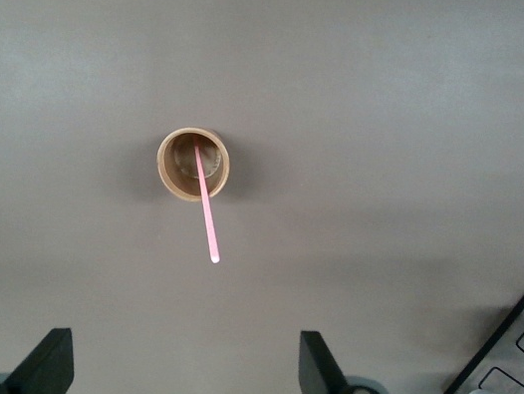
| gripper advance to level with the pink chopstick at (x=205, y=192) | 10.8 in. |
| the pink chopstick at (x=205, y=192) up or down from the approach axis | Up. |
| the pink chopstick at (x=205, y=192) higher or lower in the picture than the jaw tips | Higher. |
